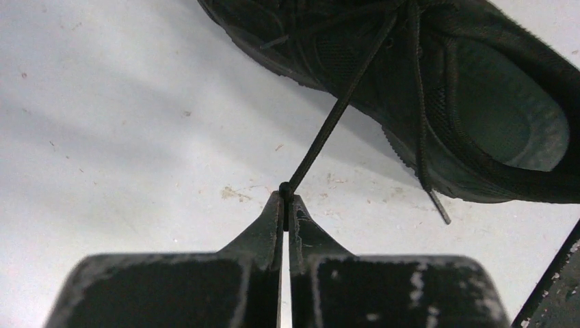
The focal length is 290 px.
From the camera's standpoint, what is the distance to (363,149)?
0.232 metres

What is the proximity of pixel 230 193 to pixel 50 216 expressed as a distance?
0.162 meters

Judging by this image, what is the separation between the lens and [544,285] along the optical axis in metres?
0.243

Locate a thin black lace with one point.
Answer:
(332, 119)

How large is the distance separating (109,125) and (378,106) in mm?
213

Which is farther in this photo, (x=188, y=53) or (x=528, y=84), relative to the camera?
(x=188, y=53)

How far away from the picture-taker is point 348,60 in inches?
5.62

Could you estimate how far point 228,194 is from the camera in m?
0.243

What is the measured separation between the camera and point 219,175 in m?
0.241

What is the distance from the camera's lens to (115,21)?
224mm

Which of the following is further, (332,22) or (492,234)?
(492,234)

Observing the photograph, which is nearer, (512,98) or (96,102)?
(512,98)

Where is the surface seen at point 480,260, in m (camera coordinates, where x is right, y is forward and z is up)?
(0.157, 0.243, -0.080)

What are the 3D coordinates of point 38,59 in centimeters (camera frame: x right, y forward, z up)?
(-20.2, 23.2, 8.4)

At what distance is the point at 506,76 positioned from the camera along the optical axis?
0.143 meters

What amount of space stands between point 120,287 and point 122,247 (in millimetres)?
267

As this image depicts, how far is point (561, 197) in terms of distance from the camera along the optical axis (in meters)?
0.131

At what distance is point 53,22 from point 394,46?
257mm
